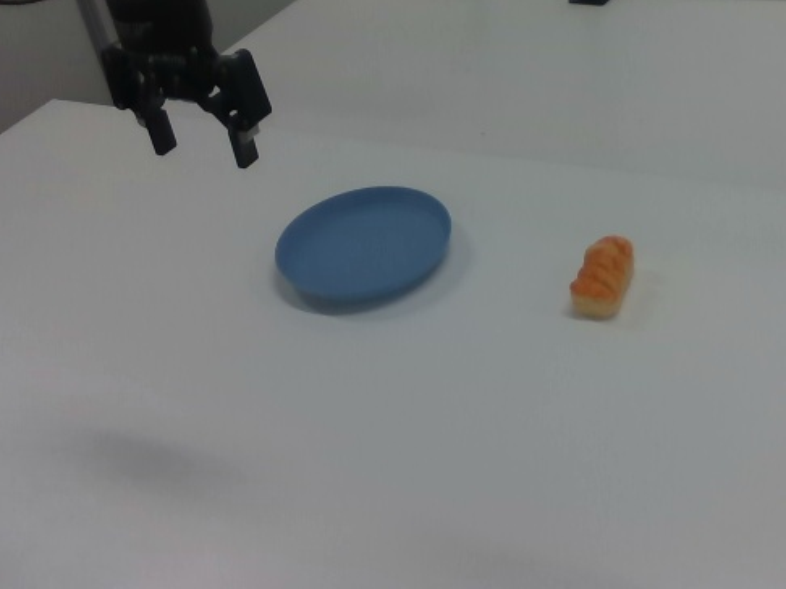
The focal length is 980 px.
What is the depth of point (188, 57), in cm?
79.9
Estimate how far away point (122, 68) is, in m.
0.84
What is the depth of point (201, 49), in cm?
79.5
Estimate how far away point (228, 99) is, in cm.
82.6
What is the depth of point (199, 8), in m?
0.79
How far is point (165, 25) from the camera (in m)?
0.77
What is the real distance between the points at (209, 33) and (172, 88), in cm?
6.2
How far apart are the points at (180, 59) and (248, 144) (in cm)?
8.9
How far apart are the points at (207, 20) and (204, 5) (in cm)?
1.2
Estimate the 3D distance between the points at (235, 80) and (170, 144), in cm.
14.1
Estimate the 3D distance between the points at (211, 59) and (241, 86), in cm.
3.7
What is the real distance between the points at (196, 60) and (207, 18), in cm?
3.6
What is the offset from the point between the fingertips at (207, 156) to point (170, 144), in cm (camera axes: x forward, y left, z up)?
1.7, 3.9, 1.1
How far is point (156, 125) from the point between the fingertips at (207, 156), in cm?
5.3
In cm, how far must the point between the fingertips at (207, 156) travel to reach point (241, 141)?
5.8
